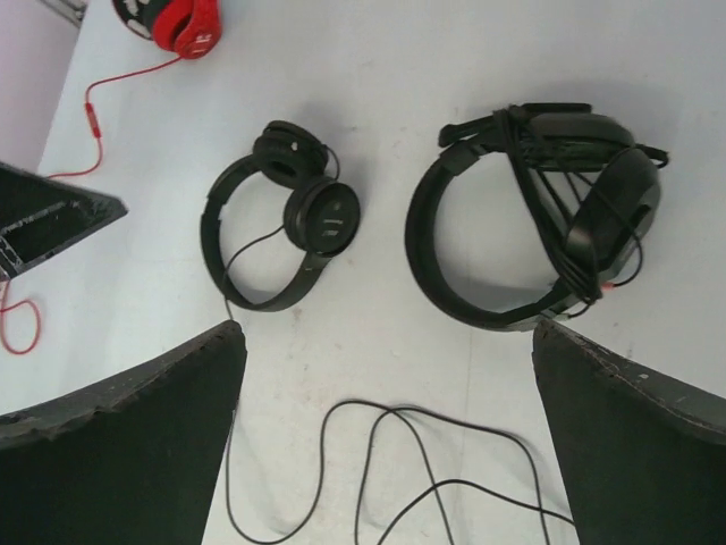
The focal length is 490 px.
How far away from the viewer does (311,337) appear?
45.2cm

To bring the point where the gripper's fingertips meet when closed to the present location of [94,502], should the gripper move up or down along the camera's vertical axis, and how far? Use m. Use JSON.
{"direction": "down", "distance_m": 0.017}

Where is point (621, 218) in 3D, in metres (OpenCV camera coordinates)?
(0.157, -0.033, 0.288)

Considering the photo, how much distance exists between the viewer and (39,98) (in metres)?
0.791

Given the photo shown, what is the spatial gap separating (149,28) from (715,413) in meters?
0.647

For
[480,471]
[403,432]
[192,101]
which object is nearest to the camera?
[480,471]

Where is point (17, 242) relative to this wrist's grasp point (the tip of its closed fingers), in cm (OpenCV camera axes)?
(-20.0, -3.5, 13.2)

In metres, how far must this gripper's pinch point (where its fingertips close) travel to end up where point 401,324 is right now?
0.268

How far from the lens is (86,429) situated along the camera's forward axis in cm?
7.7

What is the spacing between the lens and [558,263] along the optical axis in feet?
1.013

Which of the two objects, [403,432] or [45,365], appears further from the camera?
[45,365]

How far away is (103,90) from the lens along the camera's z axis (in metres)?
0.698

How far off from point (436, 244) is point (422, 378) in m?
0.113

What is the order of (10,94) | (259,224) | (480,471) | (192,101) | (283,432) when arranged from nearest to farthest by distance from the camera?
(480,471)
(283,432)
(259,224)
(192,101)
(10,94)

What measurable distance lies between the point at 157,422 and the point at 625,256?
29.6cm

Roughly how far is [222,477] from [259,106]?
388 millimetres

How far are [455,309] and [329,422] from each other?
0.508 ft

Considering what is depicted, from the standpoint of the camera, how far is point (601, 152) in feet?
1.027

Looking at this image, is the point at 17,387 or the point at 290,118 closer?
the point at 290,118

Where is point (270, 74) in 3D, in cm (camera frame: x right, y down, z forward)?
(-10.3, -22.3, 55.4)

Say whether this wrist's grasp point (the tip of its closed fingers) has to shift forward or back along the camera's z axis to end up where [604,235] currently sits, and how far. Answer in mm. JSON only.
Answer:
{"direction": "forward", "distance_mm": 144}

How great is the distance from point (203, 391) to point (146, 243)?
515mm

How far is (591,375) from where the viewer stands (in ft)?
0.335

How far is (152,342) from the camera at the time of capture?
543 millimetres

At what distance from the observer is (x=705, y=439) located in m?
0.065

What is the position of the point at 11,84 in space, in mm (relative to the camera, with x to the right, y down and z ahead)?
(-528, -283, 757)

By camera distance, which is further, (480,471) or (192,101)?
(192,101)
